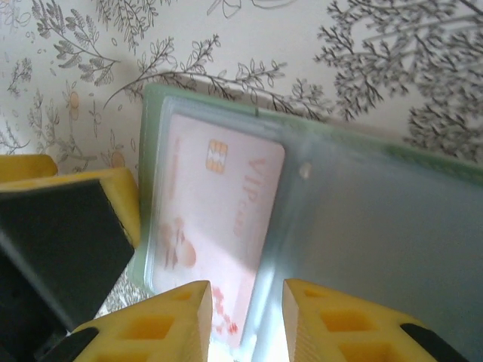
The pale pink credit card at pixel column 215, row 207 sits 1.6 in from the gripper's fingertips.
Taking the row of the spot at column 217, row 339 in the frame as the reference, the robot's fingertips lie above it.
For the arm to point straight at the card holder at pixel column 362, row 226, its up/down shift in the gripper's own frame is 0.8 in up.
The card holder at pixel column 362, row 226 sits 1.6 in from the gripper's fingertips.
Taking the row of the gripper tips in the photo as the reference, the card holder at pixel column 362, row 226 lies above it.
